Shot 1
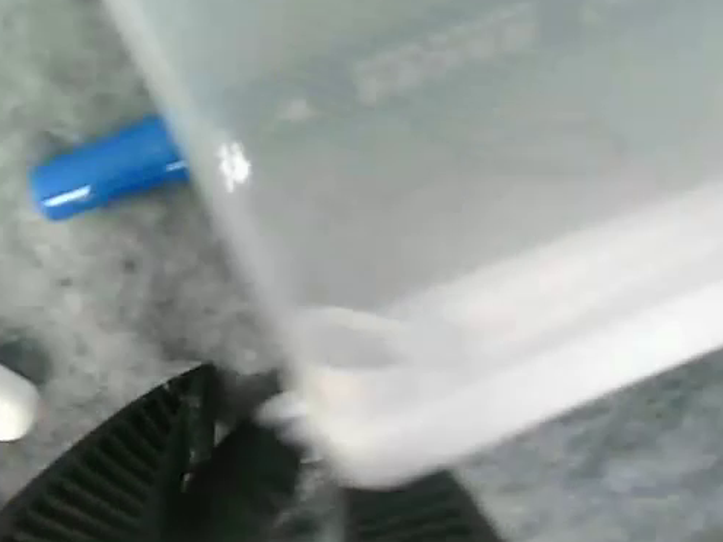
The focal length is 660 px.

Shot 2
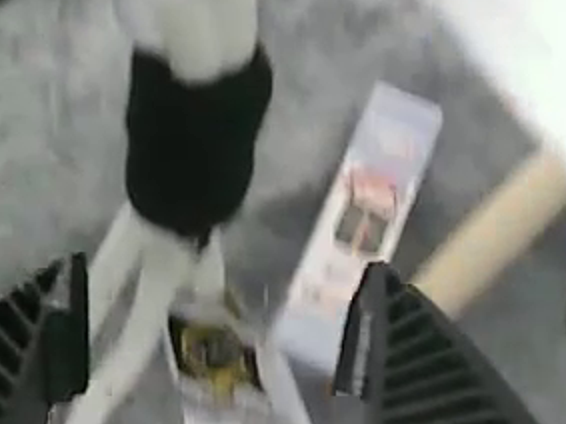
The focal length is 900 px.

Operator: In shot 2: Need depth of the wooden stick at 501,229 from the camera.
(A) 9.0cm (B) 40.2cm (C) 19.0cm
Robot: (C) 19.0cm
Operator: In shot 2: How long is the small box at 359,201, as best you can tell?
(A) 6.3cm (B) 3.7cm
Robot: (A) 6.3cm
